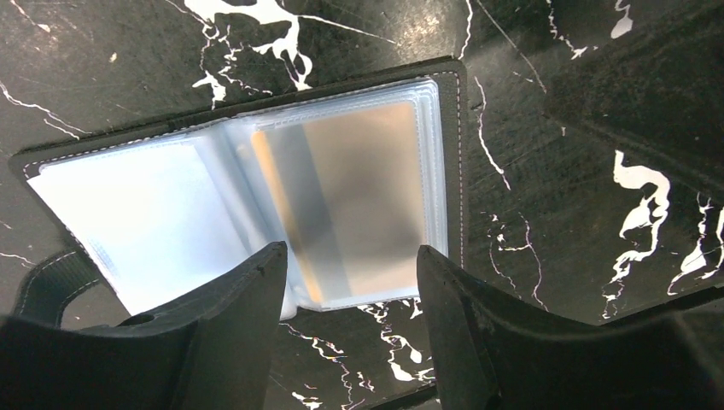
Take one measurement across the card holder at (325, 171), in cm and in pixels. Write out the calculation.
True size ≈ 15.7 cm
Edge pixels: (88, 254), (464, 169)
Size in the image = sqrt((464 - 88)^2 + (254 - 169)^2) = 385 px
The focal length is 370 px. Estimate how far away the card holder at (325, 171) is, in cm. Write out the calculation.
Depth = focal length * true size / size in the image = 370 * 15.7 / 385 = 15.1 cm
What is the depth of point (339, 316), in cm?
19.5
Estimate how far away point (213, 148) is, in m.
0.13
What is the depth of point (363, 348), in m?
0.21
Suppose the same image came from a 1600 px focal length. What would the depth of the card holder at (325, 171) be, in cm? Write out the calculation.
Depth = focal length * true size / size in the image = 1600 * 15.7 / 385 = 65.2 cm
